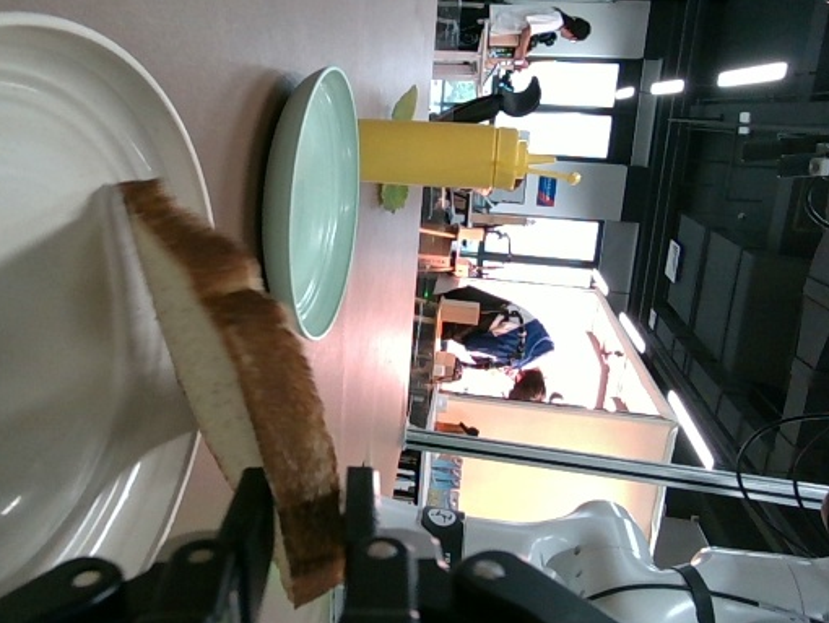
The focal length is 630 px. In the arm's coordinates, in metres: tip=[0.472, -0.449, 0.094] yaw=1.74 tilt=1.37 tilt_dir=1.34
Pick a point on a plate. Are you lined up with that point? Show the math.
Plate: pixel (12, 433)
Where the gripper would land if lowered straight down: (12, 454)
Gap right in the picture ≈ 0.002 m
Gap up in the picture ≈ 0.006 m
Picture right, in the arm's axes = (cos(yaw), sin(yaw)) = (cos(1.74), sin(1.74)) = (-0.168, 0.986)
Picture up, in the arm's axes = (-sin(yaw), cos(yaw)) = (-0.986, -0.168)
Move = gap right × picture right + gap up × picture up = 0.002 × (-0.168, 0.986) + 0.006 × (-0.986, -0.168) = (-0.006, 0.001) m
New position = tip + move = (0.472, -0.449) + (-0.006, 0.001) = (0.466, -0.448) m
Length of the move = √((-0.006)² + 0.001²) = 0.006 m
Lined up (within 0.02 m)? 0.006 < 0.02, so yes
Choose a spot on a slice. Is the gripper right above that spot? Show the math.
Slice: pixel (243, 371)
Where the gripper would land if lowered straight down: (12, 454)
Gap right in the picture ≈ 0.002 m
Gap up in the picture ≈ 0.039 m
Picture right, in the arm's axes = (cos(yaw), sin(yaw)) = (cos(1.74), sin(1.74)) = (-0.168, 0.986)
Picture up, in the arm's axes = (-sin(yaw), cos(yaw)) = (-0.986, -0.168)
Move = gap right × picture right + gap up × picture up = 0.002 × (-0.168, 0.986) + 0.039 × (-0.986, -0.168) = (-0.039, -0.005) m
New position = tip + move = (0.472, -0.449) + (-0.039, -0.005) = (0.433, -0.454) m
Length of the move = √((-0.039)² + (-0.005)²) = 0.039 m
Lined up (within 0.02 m)? 0.039 ≥ 0.02, so no
